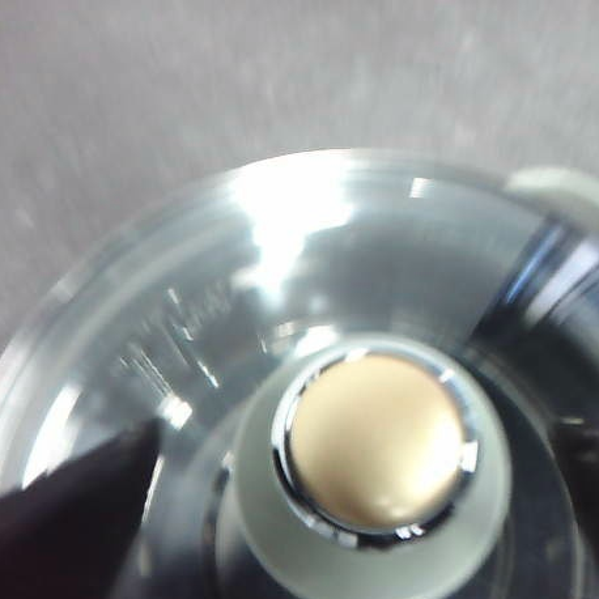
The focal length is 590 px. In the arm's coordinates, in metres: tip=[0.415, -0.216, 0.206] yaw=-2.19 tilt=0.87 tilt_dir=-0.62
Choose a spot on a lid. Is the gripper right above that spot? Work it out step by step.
Lid: pixel (290, 260)
Where the gripper would land: (359, 434)
Offset right in the picture ≈ -0.027 m
Offset up in the picture ≈ 0.089 m
Picture right, in the arm's axes = (cos(yaw), sin(yaw)) = (cos(-2.19), sin(-2.19)) = (-0.580, -0.814)
Picture up, in the arm's axes = (-sin(yaw), cos(yaw)) = (0.814, -0.580)
Move = offset right × picture right + offset up × picture up = -0.027 × (-0.580, -0.814) + 0.089 × (0.814, -0.580) = (0.088, -0.030) m
Goal = tip + move = (0.415, -0.216) + (0.088, -0.030) = (0.503, -0.246) m
Distance to move = √(0.088² + (-0.030)²) = 0.093 m
Lined up (within 0.02 m)? 0.093 ≥ 0.02, so no
